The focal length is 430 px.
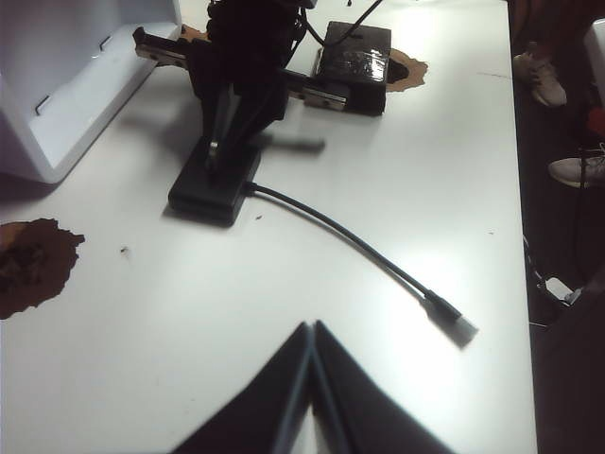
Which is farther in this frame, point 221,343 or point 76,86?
point 76,86

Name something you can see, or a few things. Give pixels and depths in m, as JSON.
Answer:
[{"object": "box", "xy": [213, 189], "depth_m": 0.322}]

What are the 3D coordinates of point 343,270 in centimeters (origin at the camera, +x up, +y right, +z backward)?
(-3.0, 2.4, -30.9)

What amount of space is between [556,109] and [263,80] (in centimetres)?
154.0

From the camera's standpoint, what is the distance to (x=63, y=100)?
0.389m

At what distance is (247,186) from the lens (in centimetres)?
33.9

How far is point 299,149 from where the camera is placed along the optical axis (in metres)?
0.380

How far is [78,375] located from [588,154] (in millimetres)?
1558

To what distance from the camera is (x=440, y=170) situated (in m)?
0.374

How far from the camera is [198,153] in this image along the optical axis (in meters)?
0.344

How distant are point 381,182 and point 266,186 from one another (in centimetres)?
9.7

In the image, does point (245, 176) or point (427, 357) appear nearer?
point (427, 357)

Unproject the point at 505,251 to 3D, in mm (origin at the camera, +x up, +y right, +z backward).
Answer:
(-17, 146, -323)

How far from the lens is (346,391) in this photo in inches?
2.75

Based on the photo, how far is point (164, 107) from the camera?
0.412m

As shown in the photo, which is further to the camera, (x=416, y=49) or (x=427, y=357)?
(x=416, y=49)

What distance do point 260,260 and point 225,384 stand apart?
0.089 m

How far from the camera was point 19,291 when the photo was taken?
303 mm
